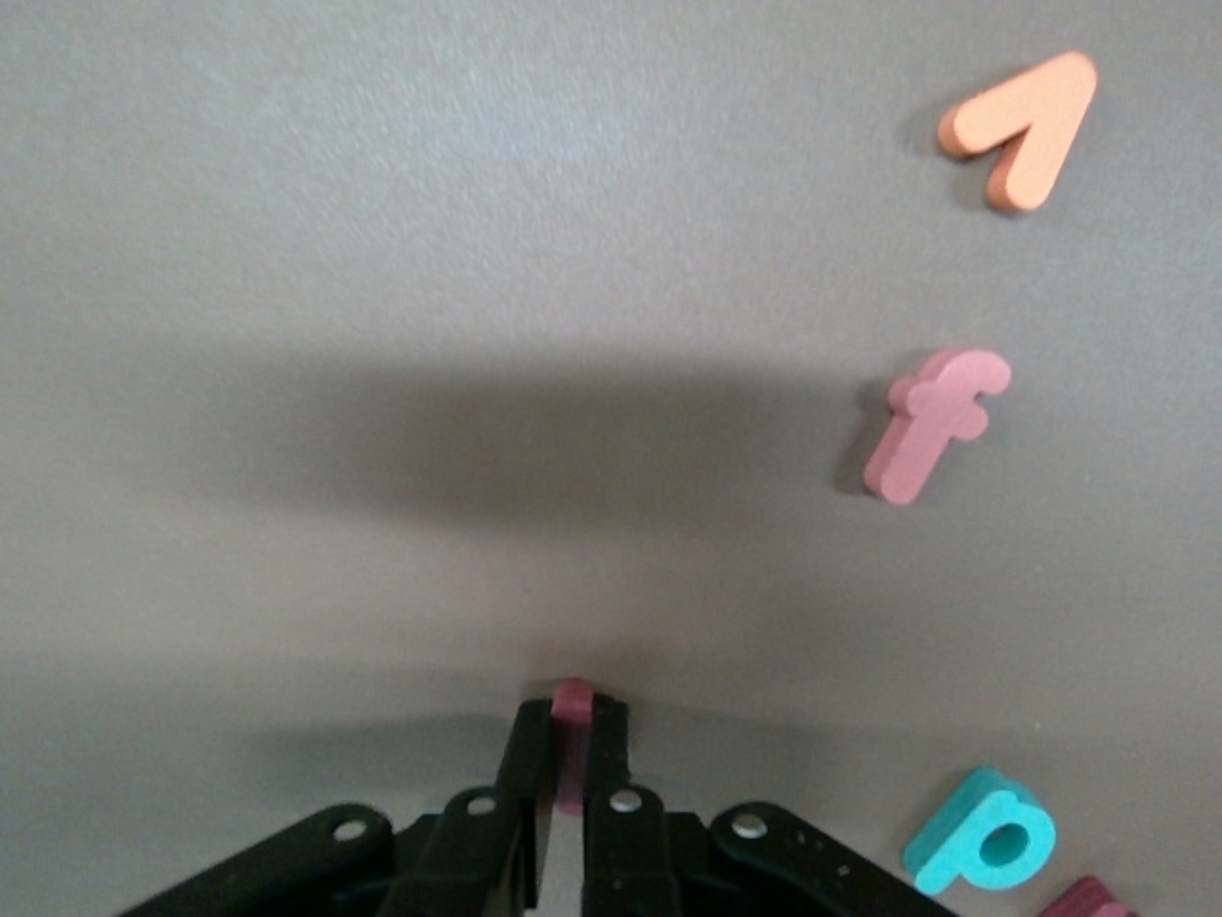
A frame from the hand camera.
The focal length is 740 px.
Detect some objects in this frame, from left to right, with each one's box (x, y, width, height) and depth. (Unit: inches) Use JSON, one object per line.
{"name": "magenta foam piece", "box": [865, 350, 147, 154], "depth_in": 5.4}
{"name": "teal foam letter", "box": [903, 768, 153, 128], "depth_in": 6.7}

